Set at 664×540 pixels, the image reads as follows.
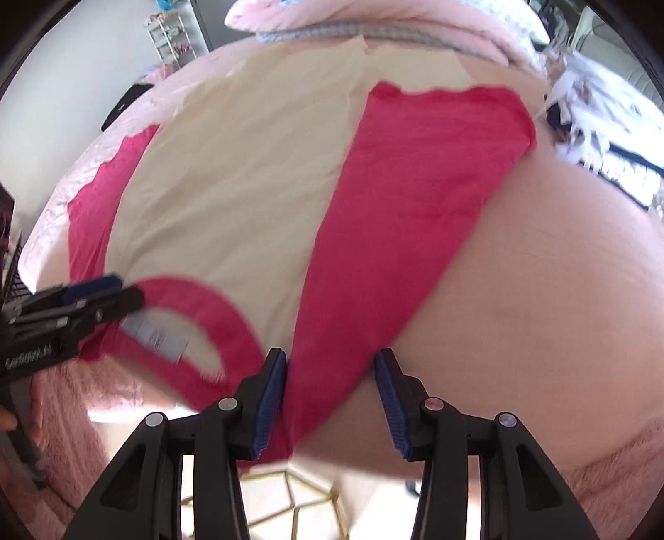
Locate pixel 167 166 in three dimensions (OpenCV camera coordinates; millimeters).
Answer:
(-190, -141, 228)

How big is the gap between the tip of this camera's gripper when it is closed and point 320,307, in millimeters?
29

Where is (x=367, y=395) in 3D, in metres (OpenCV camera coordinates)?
(0.018, 0.054, 0.122)

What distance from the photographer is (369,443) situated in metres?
0.11

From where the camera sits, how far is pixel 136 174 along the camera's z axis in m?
0.25

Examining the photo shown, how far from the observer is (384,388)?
3.82 inches

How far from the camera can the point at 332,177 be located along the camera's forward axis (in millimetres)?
179

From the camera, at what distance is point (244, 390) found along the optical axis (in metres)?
0.08

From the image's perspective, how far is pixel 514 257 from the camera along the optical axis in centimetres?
14.5

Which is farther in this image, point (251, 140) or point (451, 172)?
point (251, 140)

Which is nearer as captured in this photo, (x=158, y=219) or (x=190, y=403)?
(x=190, y=403)

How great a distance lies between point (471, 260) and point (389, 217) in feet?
0.20

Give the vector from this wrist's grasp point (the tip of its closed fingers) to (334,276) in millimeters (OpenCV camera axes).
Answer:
(0, -44, 13)

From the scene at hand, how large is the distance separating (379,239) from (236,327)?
9.8 centimetres

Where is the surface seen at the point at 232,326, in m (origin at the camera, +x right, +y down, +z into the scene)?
(-0.057, 0.021, 0.140)

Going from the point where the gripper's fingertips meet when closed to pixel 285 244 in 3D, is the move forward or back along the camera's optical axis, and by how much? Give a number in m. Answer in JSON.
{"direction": "forward", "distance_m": 0.030}

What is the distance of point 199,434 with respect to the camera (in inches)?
2.28

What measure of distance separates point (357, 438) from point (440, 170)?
0.19 meters

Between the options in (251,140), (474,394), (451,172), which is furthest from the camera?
(251,140)

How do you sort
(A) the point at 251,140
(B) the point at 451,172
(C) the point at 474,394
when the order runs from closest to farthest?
(C) the point at 474,394 → (B) the point at 451,172 → (A) the point at 251,140

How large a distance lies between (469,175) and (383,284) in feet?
0.38

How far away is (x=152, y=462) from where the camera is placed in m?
0.04

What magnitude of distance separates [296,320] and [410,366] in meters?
0.07

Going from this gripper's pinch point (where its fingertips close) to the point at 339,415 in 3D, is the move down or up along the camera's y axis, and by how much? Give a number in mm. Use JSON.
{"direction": "down", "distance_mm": 27}

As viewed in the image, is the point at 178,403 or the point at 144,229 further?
the point at 144,229

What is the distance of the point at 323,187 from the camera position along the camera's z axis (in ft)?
0.58

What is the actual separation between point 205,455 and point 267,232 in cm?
14.0
